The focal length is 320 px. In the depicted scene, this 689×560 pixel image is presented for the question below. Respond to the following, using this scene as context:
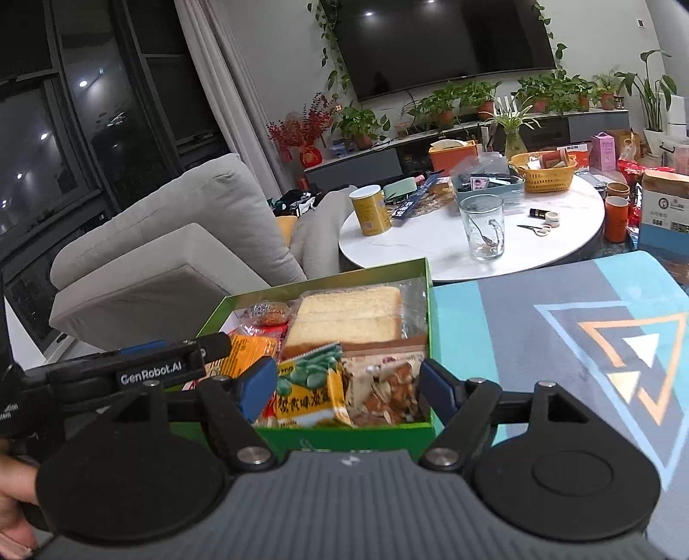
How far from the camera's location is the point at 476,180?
738mm

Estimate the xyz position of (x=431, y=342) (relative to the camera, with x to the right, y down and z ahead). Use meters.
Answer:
(0.063, 0.041, 0.233)

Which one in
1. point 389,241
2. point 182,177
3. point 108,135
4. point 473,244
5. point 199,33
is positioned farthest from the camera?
point 199,33

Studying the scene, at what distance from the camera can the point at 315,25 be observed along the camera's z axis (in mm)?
1682

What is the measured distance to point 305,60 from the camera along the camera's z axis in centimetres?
184.6

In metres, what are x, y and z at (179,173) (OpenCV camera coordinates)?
(-0.933, -0.634, 1.522)

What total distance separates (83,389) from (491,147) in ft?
3.927

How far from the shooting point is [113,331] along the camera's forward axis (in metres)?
0.517

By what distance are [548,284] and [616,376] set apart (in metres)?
0.151

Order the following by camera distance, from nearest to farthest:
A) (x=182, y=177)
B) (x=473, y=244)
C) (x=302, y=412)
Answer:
(x=302, y=412) → (x=182, y=177) → (x=473, y=244)

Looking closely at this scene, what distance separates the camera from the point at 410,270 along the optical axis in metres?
0.340

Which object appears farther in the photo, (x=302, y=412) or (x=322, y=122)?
(x=322, y=122)

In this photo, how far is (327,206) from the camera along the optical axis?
0.898 metres

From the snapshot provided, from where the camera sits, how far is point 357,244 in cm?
80.8

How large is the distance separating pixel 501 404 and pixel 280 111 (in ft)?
8.067

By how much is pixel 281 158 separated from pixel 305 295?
2.134 meters

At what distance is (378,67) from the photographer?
1834mm

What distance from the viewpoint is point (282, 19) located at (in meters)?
1.658

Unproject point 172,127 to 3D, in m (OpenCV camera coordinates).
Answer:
(-1.018, -0.928, 1.487)

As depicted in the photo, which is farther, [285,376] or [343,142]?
[343,142]

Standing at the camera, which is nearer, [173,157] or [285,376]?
[285,376]

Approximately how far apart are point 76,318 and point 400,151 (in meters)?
2.057

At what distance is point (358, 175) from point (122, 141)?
1.525 metres
